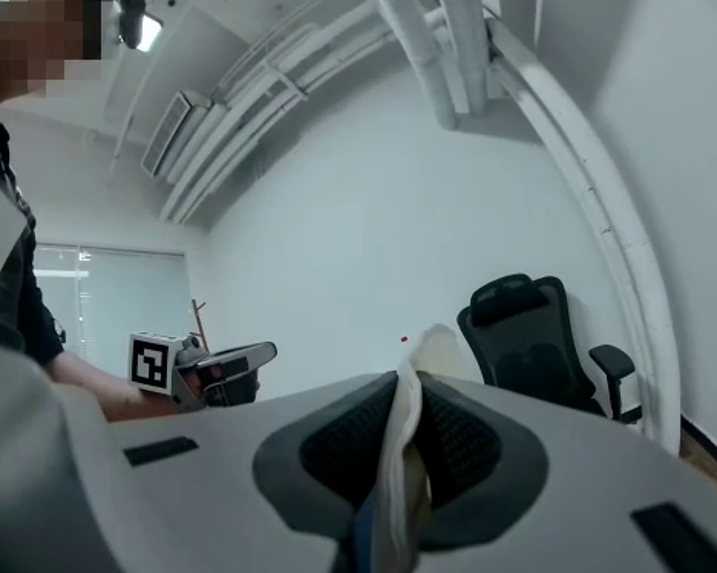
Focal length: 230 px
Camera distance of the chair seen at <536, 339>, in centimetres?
79.3 centimetres
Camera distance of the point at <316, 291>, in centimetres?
156.1 centimetres
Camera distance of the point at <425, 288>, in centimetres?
118.3 centimetres
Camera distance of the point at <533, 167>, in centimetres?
84.4 centimetres
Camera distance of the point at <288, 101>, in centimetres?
134.3 centimetres
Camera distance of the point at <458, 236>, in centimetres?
107.6 centimetres
